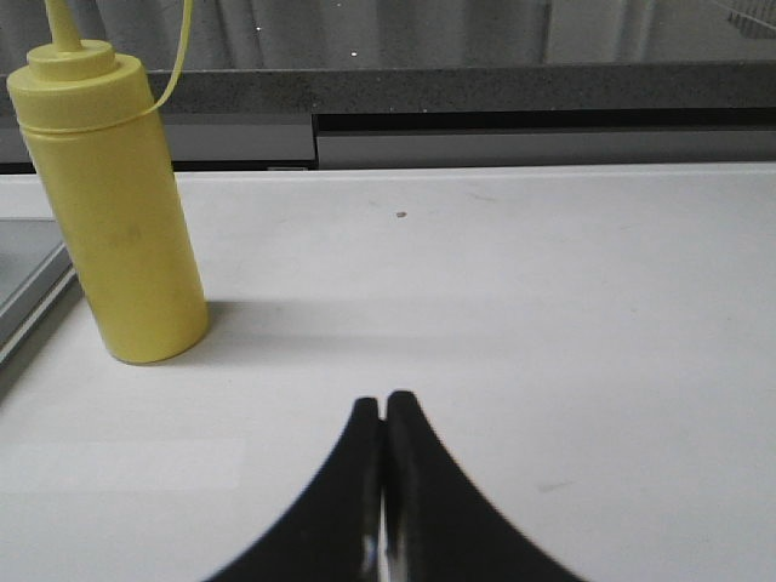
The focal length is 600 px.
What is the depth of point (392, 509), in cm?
9.4
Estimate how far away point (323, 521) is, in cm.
7.2
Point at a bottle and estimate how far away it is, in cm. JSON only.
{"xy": [113, 200], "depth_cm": 29.3}
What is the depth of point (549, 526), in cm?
26.2
